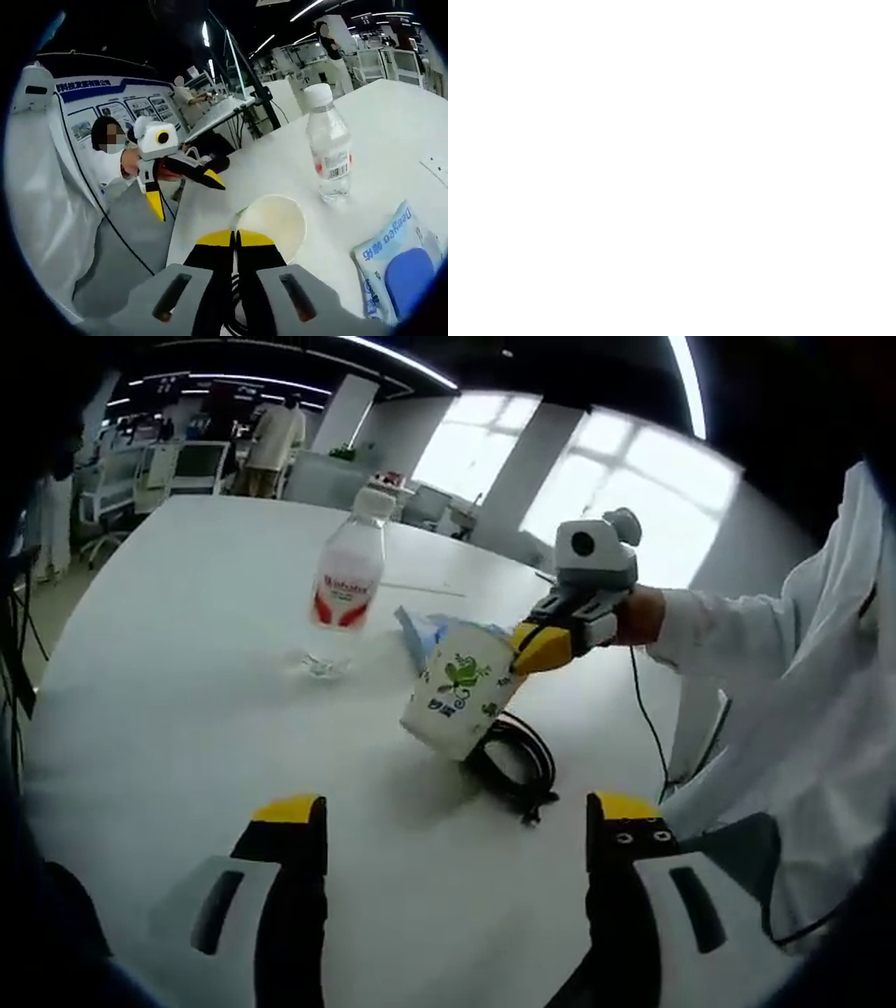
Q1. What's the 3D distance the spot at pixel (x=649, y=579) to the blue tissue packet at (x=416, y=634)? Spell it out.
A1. two hundred forty-four centimetres

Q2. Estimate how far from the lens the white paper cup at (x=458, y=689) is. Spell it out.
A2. nineteen centimetres

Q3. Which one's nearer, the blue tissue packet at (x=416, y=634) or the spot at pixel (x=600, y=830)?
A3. the spot at pixel (x=600, y=830)

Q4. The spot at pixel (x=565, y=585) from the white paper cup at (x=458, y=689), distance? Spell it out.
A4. sixteen centimetres

